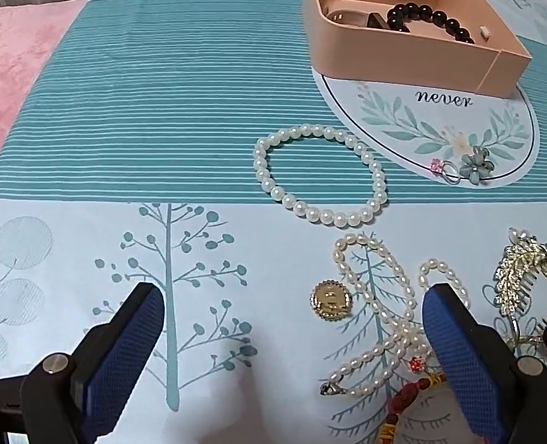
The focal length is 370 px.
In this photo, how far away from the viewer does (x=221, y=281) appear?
0.181m

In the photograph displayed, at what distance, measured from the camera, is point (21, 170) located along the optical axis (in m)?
0.201

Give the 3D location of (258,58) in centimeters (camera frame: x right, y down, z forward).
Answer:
(-1.2, -12.2, 25.8)

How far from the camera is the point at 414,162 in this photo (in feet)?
0.731

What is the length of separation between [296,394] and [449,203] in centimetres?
14.3

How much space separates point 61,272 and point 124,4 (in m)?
0.262

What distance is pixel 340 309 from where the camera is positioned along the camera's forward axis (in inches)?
6.98

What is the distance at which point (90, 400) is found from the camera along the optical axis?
0.222 ft

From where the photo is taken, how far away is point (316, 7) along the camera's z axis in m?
0.222

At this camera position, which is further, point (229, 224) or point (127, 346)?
point (229, 224)

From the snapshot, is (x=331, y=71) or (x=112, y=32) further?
(x=112, y=32)

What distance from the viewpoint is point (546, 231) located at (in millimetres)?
206

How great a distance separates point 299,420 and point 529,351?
137mm

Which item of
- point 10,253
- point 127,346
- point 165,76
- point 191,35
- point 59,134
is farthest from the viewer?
point 191,35

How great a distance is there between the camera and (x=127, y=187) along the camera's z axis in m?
0.200

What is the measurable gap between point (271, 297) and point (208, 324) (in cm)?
3.3

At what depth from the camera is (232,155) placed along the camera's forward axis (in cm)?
21.6

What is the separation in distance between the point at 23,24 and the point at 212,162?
56.5 centimetres

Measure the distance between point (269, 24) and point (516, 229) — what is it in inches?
9.86

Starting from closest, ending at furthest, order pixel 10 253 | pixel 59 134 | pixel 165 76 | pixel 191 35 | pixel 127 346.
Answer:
pixel 127 346, pixel 10 253, pixel 59 134, pixel 165 76, pixel 191 35

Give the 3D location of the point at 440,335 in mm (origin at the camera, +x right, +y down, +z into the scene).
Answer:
(49, 35, 99)

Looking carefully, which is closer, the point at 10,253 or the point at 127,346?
the point at 127,346

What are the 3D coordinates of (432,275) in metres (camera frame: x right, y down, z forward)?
(0.087, 0.030, 0.189)
